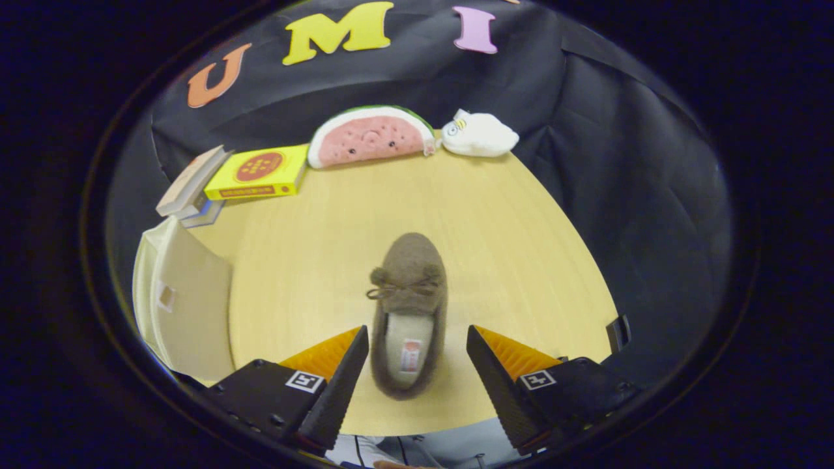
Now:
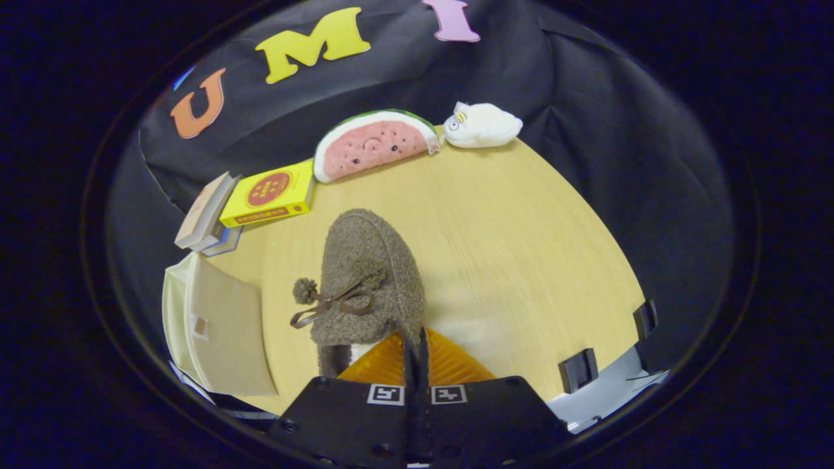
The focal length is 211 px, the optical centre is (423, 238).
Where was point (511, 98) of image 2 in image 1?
[511, 113]
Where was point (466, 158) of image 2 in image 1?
[459, 164]
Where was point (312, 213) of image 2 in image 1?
[299, 197]
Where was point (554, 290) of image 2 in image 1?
[531, 297]
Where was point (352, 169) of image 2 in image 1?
[346, 158]
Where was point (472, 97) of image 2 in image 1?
[473, 106]
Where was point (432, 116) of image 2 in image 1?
[431, 120]
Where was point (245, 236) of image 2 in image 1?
[226, 211]
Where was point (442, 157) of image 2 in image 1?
[436, 160]
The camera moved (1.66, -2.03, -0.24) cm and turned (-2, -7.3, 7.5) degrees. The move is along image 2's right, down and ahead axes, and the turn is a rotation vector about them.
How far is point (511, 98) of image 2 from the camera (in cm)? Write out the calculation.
Same point in image 1: (511, 113)
Lens distortion: too large to triangulate
Estimated depth ~ 62.2 cm
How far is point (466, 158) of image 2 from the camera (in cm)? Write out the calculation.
Same point in image 1: (459, 164)
Lens distortion: too large to triangulate
Estimated depth ~ 48.6 cm
